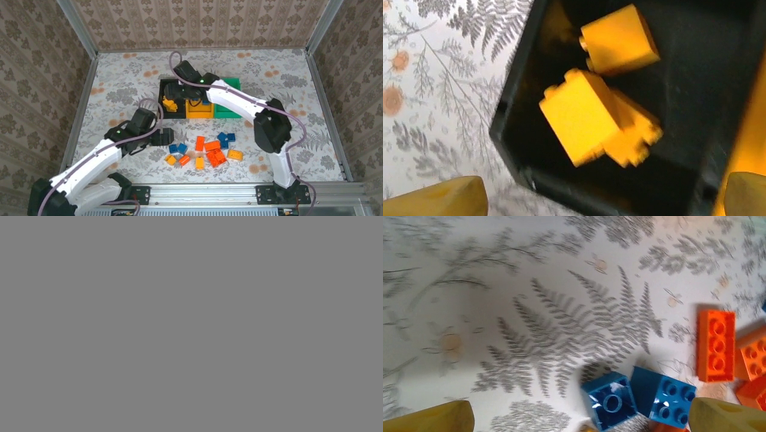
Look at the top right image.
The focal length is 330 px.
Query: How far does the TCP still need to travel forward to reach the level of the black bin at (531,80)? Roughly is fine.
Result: Approximately 10 centimetres.
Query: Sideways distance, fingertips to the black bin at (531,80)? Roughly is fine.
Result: From here, 4 centimetres to the left.
